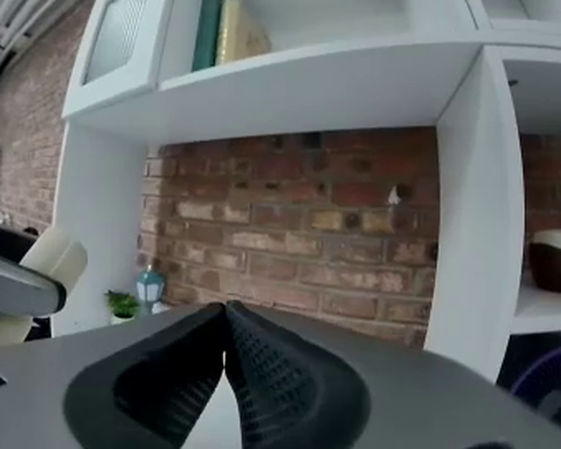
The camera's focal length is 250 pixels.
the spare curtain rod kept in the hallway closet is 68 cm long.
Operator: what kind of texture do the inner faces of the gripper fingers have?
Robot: they have a grid-like texture of small bumps or holes.
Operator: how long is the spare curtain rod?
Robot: 68 cm
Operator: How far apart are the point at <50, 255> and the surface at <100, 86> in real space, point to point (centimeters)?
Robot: 37.9
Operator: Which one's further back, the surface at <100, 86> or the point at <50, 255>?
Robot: surface at <100, 86>
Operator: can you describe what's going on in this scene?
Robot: a black two-fingered gripper is pointing toward a white shelving unit in front of a brick wall. there are a couple of books on the upper shelf, and a small green plant and a blue lantern-like ornament lower down on the left. part of a white and grey machine, maybe a robot arm, pokes in from the left edge.
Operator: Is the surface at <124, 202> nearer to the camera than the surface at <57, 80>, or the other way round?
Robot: surface at <124, 202>
